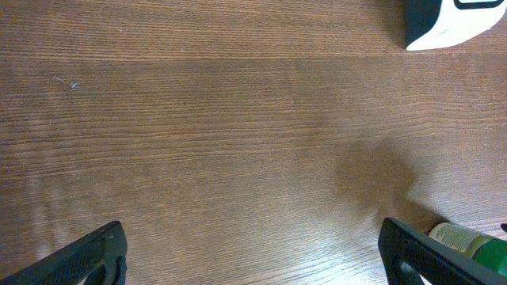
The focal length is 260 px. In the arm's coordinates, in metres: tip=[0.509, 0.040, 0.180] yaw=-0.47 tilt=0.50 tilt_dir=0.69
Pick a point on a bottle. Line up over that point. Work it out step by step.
Bottle: pixel (485, 248)
Where the gripper would land: (215, 174)
Error right in the image ≈ 0.285 m
Error up in the image ≈ -0.078 m
Image right, in the arm's axes = (cos(yaw), sin(yaw)) = (cos(-0.47), sin(-0.47)) = (0.892, -0.453)
Image up, in the arm's axes = (-sin(yaw), cos(yaw)) = (0.453, 0.892)
Move = error right × image right + error up × image up = 0.285 × (0.892, -0.453) + (-0.078) × (0.453, 0.892) = (0.219, -0.199) m
Goal = tip + move = (0.509, 0.040) + (0.219, -0.199) = (0.728, -0.159) m
Length of the move = √(0.219² + (-0.199)²) = 0.296 m
Lined up already (within 0.02 m)? 0.296 ≥ 0.02, so no
